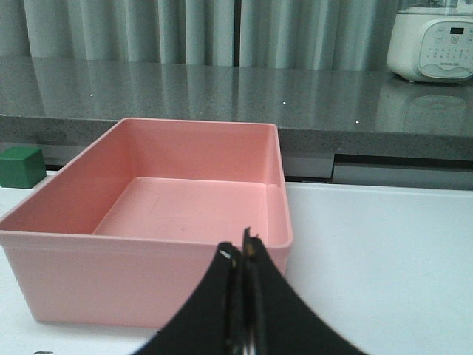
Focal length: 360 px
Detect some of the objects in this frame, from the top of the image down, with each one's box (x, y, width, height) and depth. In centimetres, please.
- gray curtain: [0, 0, 398, 70], 114.5 cm
- pink plastic bin: [0, 118, 292, 210], 45.8 cm
- green block: [0, 146, 46, 43], 55.2 cm

